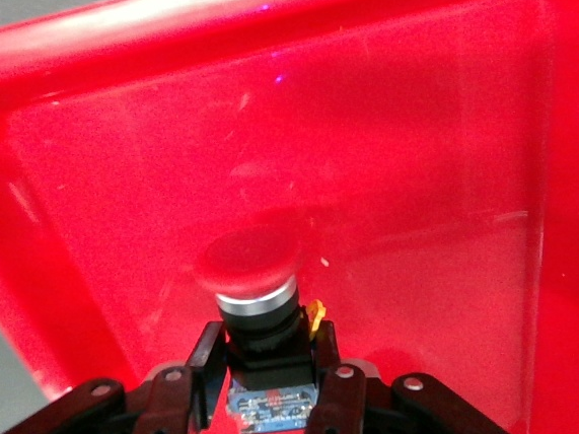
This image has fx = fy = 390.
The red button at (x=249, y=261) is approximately 3.6 centimeters in width.
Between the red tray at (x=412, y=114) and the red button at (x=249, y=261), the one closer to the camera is the red button.
